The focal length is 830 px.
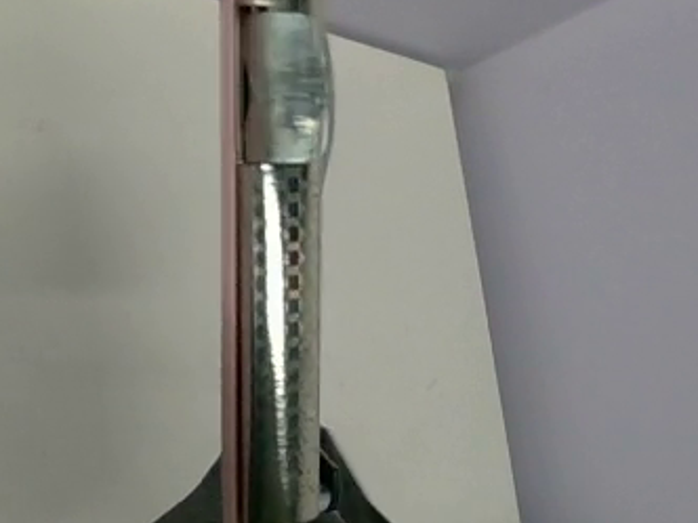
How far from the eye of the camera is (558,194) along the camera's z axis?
36.55 inches

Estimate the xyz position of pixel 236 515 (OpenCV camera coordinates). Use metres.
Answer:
(-0.013, 0.030, 0.093)

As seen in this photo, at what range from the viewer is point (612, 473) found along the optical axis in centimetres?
88.0

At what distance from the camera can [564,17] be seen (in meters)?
0.926

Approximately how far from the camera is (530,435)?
0.947 meters

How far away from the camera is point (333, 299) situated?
77.0cm

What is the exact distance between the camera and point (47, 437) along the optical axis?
0.535 m

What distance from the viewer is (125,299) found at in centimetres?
60.6

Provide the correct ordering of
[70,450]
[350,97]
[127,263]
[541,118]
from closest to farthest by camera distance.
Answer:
[70,450]
[127,263]
[350,97]
[541,118]

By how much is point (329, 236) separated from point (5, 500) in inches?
15.29

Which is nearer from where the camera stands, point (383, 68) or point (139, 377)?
point (139, 377)

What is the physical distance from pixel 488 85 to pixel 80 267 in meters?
0.578

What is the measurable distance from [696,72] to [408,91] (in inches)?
11.38

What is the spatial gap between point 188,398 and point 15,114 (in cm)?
24.2

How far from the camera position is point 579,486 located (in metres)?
0.906

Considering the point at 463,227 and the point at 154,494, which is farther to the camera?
the point at 463,227

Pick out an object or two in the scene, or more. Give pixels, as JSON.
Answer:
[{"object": "silver clip", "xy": [282, 250]}]

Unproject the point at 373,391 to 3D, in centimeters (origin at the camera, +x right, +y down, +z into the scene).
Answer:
(2.3, 12.5, 78.0)
